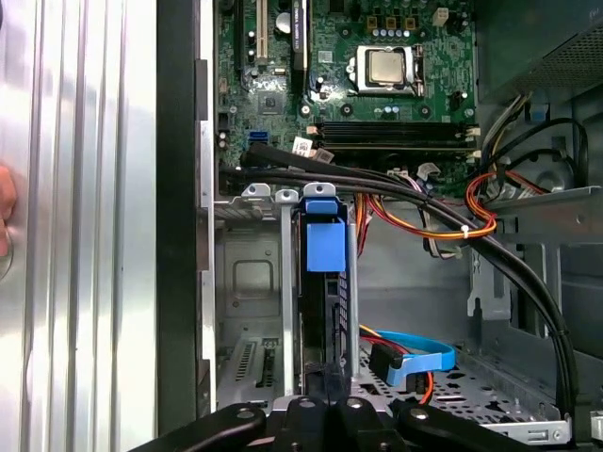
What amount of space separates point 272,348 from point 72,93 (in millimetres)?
304

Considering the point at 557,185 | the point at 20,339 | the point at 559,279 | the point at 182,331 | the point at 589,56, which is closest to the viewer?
the point at 182,331

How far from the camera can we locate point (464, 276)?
366mm

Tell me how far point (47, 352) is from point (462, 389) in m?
0.359

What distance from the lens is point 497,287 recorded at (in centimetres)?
30.7

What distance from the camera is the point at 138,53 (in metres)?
0.355

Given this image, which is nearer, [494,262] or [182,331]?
[182,331]

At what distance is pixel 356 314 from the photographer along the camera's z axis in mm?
213

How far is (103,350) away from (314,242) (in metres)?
0.262

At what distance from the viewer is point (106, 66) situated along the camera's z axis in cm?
35.3

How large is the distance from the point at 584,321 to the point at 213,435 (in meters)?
0.311

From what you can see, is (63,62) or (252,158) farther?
(63,62)

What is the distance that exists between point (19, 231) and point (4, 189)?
3.9 cm

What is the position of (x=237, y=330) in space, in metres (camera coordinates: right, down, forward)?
(-0.060, 0.093, 0.346)

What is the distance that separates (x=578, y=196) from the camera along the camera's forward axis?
0.770 ft

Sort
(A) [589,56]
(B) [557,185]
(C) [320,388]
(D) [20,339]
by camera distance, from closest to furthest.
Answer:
1. (C) [320,388]
2. (A) [589,56]
3. (D) [20,339]
4. (B) [557,185]

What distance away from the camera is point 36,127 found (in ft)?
1.141

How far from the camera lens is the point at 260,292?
0.350 metres

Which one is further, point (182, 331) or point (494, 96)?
point (494, 96)

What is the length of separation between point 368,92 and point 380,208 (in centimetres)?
12.5

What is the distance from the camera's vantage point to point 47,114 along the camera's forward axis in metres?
0.349

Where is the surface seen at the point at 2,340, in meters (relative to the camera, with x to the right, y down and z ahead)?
(-0.275, 0.101, 0.338)

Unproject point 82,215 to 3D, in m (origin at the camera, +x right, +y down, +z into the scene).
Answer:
(-0.206, -0.015, 0.348)
